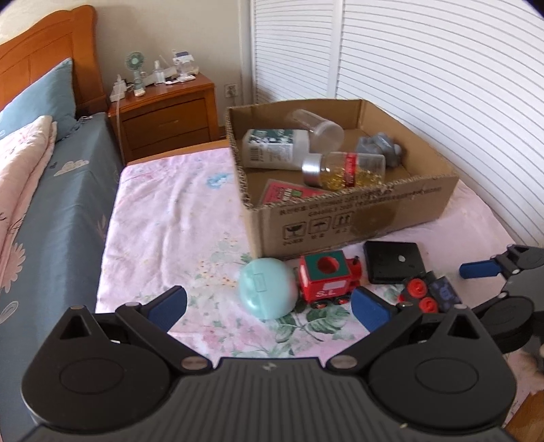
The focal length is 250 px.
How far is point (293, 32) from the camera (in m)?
0.804
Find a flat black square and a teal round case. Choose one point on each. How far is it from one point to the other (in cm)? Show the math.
Flat black square: pixel (394, 265), depth ≈ 23.3 cm
Teal round case: pixel (265, 289), depth ≈ 20.6 cm
Offset across the image ≈ 13.0 cm
Depth offset = 23.3 − 20.6 = 2.7 cm
Distance = √(offset across the image² + depth offset²) = √(13.0² + 2.7²) = 13.3 cm
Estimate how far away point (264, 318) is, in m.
0.203
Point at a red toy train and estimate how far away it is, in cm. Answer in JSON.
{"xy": [328, 278], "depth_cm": 18.3}
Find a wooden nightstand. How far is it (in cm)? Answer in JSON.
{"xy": [167, 108], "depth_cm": 90.9}
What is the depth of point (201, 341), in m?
0.195
